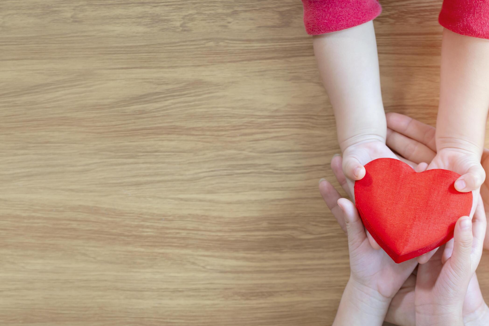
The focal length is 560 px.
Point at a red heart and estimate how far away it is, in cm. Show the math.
Pixel: (409, 207)
Edge pixels: (354, 193), (467, 215)
Apparent size = sqrt((467 - 354)^2 + (215 - 193)^2) = 115 px
Actual size ≈ 9.6 cm
Depth = focal length * actual size / apparent size = 560 * 9.6 / 115 = 46.7 cm
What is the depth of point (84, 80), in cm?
58.9
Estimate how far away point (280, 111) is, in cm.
57.9
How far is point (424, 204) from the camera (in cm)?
46.6
